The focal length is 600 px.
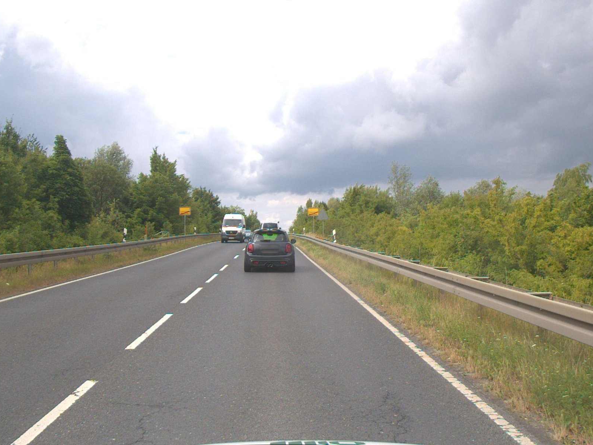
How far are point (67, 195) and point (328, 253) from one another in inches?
527

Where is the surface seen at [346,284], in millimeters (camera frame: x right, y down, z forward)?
(1315, 1564, 15784)

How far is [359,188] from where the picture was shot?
196ft

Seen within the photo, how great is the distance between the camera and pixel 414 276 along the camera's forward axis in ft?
38.4

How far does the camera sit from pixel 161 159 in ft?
204

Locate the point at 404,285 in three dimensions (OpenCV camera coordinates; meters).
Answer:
(2.38, 1.32, 13.15)

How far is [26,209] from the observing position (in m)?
25.4

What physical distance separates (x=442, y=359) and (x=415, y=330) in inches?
68.1

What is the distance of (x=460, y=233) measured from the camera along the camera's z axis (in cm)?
1587

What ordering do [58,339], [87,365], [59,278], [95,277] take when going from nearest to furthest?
[87,365] → [58,339] → [59,278] → [95,277]

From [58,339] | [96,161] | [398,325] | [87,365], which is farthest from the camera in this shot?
[96,161]

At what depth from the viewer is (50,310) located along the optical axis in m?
10.6

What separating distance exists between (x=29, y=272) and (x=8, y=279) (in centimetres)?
113

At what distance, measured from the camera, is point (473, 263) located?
558 inches

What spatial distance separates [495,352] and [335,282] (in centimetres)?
979

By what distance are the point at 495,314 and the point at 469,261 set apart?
236 inches

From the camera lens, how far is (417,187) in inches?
2028

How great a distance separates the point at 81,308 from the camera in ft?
36.2

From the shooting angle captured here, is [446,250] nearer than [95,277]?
Yes

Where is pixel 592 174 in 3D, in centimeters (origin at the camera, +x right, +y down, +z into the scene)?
(2426, -373, 4943)

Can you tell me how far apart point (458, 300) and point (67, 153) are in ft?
84.4

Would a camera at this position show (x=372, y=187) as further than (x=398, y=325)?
Yes
